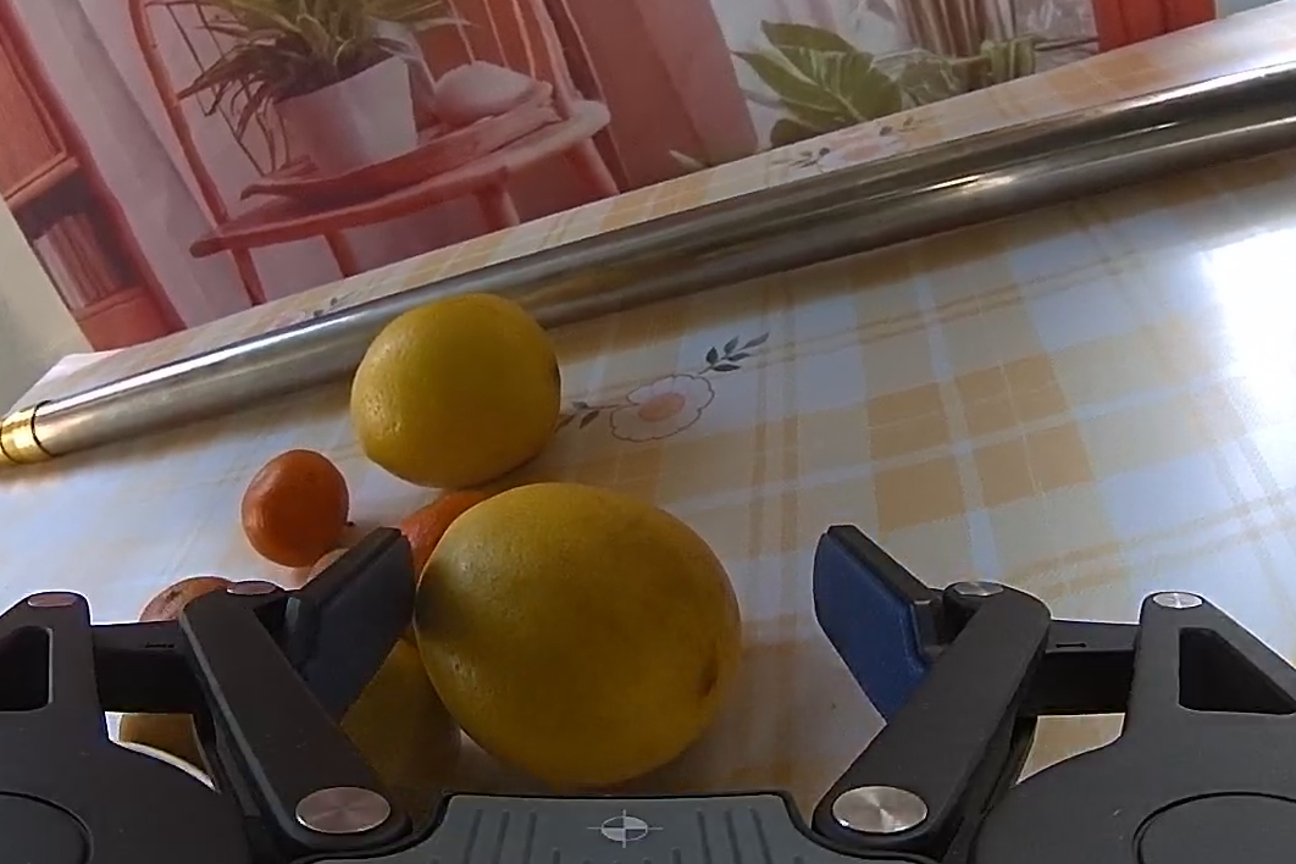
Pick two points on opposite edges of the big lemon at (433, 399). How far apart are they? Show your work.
Real size ≈ 6.1 cm
Edge pixels: (353, 427), (555, 359)
Apparent size = √((555 - 353)² + (427 - 359)²) = 213 px
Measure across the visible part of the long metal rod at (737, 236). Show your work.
Real size ≈ 2.7 cm
Edge pixels: (728, 199), (748, 279)
Apparent size = √((748 - 728)² + (279 - 199)²) = 82 px
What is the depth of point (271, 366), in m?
0.36
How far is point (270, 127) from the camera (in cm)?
78.3
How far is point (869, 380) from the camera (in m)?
0.23
